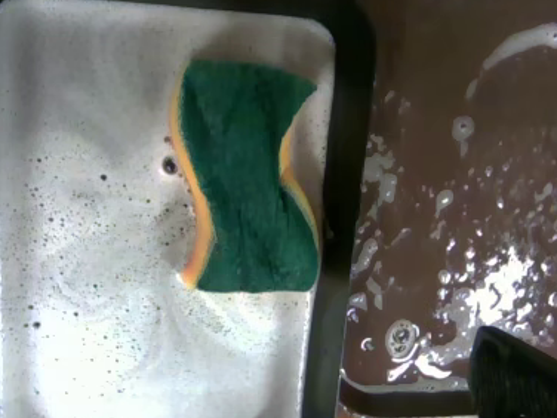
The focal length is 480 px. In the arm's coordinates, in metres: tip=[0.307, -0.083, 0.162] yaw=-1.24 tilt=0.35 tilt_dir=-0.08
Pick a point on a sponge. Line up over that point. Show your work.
Sponge: at (246, 178)
Spot straight below the gripper: (191, 211)
Error right in the image: about 0.026 m
Error up in the image: about 0.017 m
Image right, in the arm's axes = (cos(yaw), sin(yaw)) = (cos(-1.24), sin(-1.24)) = (0.325, -0.946)
Image up, in the arm's axes = (-sin(yaw), cos(yaw)) = (0.946, 0.325)
Move = error right * image right + error up * image up = 0.026 * (0.325, -0.946) + 0.017 * (0.946, 0.325) = (0.025, -0.019) m
Target = tip + move = (0.307, -0.083) + (0.025, -0.019) = (0.332, -0.102) m
Distance to move = sqrt(0.025^2 + (-0.019)^2) = 0.031 m
Lined up before moving (within 0.02 m)? 0.031 >= 0.02, so no
